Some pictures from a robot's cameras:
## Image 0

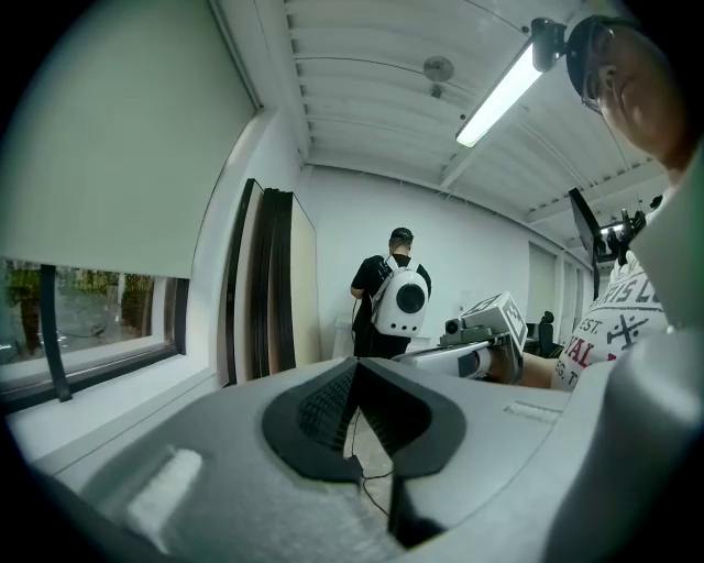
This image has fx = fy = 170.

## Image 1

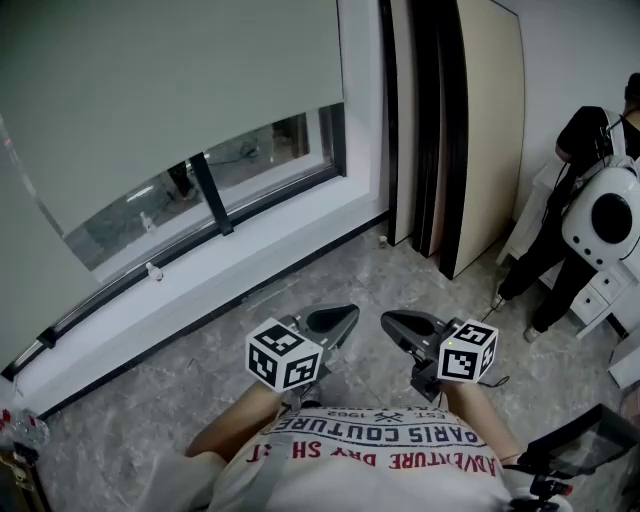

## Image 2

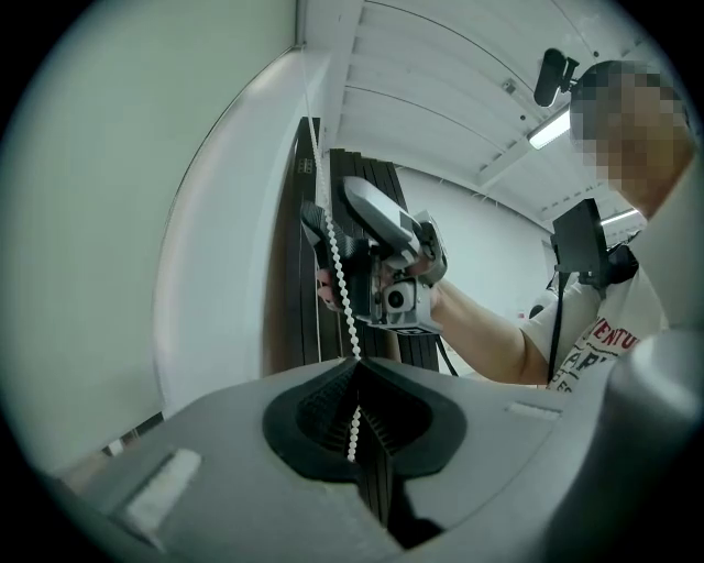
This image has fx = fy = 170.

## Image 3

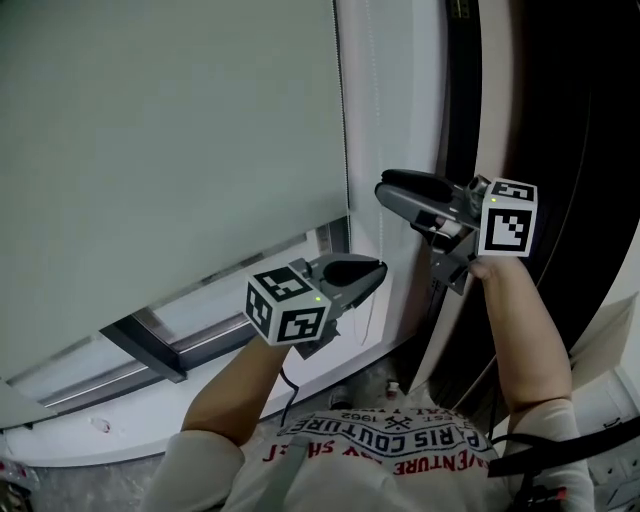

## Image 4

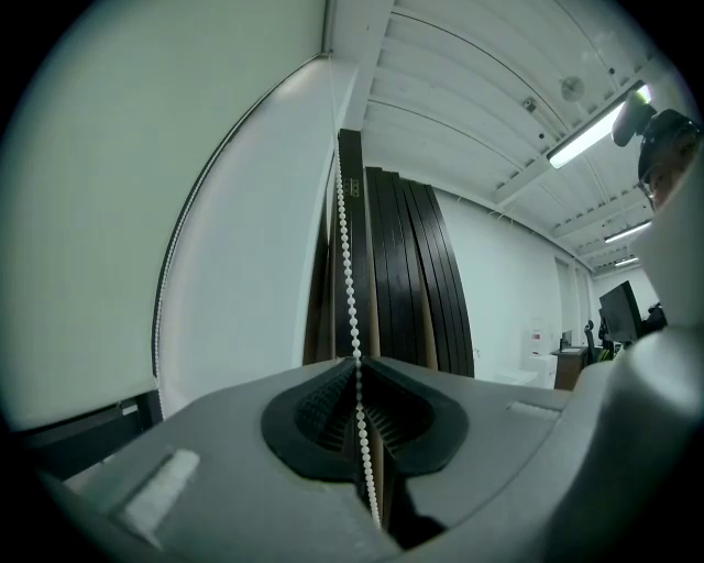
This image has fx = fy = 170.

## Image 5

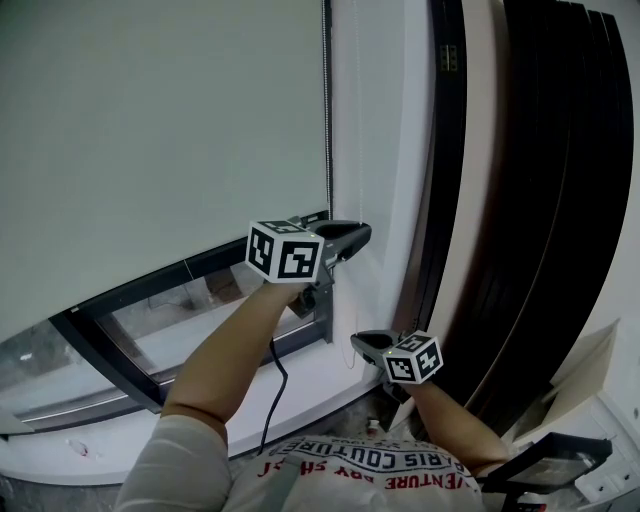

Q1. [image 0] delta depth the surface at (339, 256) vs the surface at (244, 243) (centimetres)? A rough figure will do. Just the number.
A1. 105

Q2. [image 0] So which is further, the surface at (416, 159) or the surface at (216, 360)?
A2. surface at (416, 159)

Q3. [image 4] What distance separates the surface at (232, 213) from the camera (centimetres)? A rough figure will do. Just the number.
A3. 24

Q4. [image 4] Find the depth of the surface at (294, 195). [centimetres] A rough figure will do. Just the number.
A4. 26

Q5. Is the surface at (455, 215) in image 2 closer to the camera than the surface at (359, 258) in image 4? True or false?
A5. False

